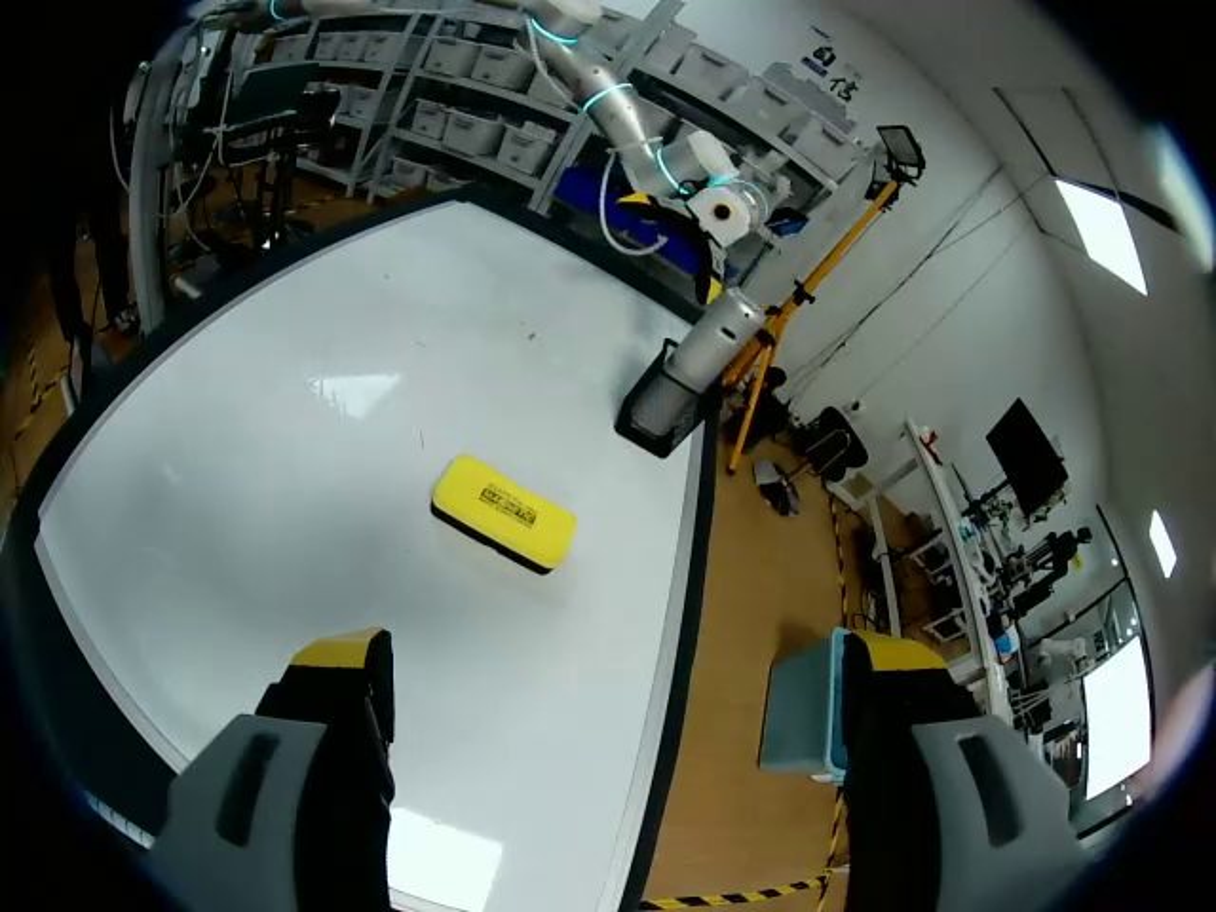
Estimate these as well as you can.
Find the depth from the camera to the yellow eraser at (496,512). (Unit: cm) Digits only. 29.0
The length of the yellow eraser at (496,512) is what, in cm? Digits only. 11.2
